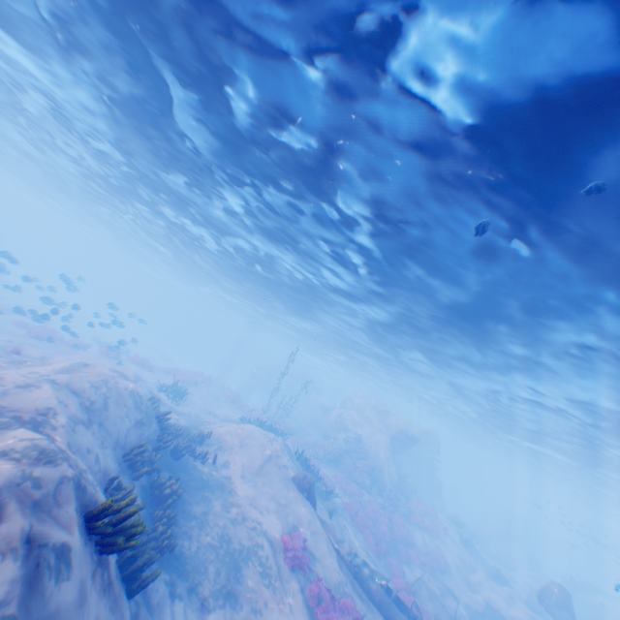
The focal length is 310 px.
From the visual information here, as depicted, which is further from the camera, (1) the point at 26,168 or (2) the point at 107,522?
(1) the point at 26,168

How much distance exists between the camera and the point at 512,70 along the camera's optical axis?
545 cm

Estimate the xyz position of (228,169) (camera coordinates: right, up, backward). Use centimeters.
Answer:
(-349, 601, -1322)

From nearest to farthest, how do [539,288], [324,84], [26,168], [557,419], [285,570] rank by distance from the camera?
[324,84]
[539,288]
[285,570]
[557,419]
[26,168]

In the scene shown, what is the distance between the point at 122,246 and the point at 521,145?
60.5 metres

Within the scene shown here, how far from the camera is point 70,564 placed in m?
4.02

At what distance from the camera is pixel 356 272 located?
1609 cm

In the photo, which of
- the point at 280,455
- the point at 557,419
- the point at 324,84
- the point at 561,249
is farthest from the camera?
the point at 557,419

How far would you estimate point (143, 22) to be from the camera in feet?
28.0

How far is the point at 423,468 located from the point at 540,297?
114 feet

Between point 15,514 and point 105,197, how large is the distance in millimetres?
31765

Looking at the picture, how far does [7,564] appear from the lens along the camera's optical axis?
3295 mm

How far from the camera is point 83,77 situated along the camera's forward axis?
12.5 metres

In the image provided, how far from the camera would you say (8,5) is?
10.8m

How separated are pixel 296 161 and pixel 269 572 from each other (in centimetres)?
1391

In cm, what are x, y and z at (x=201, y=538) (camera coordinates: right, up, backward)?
(-356, -746, -1013)

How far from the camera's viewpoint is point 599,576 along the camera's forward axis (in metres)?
44.9

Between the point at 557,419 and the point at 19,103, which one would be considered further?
the point at 557,419

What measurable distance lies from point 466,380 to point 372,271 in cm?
1398

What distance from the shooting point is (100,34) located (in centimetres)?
978

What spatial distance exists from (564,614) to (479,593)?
497cm

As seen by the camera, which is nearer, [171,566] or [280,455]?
[171,566]

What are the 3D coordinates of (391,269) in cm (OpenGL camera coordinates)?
(368, 181, -1395)
